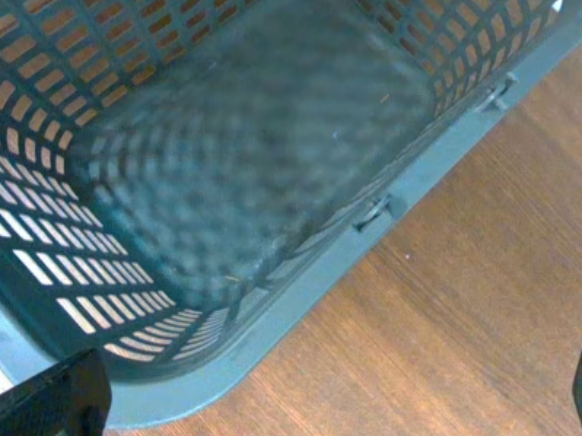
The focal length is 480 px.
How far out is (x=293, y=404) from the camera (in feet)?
1.60

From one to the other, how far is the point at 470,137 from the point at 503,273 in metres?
0.33

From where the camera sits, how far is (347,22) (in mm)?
546

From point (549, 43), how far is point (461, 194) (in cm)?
29.6

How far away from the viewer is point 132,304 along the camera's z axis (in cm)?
36.7

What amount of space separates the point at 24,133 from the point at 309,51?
296 millimetres

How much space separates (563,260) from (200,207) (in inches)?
16.44

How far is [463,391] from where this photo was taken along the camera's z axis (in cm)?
49.3

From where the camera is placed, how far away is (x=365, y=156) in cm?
51.4

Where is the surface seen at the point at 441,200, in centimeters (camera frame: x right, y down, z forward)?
(17.4, -2.0, 53.4)

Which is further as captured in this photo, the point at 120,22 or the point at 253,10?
the point at 253,10

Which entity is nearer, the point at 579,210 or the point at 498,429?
the point at 498,429

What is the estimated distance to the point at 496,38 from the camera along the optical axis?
1.300 feet

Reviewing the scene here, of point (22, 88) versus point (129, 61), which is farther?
point (129, 61)

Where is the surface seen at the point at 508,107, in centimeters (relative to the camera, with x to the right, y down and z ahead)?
(12.0, -6.1, 24.7)

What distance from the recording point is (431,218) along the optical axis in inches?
20.84

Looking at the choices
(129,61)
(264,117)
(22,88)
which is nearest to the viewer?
(22,88)

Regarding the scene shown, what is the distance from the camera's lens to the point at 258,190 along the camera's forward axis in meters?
0.51

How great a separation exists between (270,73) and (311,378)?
0.33 metres

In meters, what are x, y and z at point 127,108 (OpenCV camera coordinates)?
(-0.169, -0.115, 0.513)

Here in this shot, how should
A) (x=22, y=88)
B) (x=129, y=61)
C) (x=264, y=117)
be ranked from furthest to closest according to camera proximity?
(x=264, y=117)
(x=129, y=61)
(x=22, y=88)

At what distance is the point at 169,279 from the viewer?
0.49 metres

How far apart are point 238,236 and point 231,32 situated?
23.0 cm
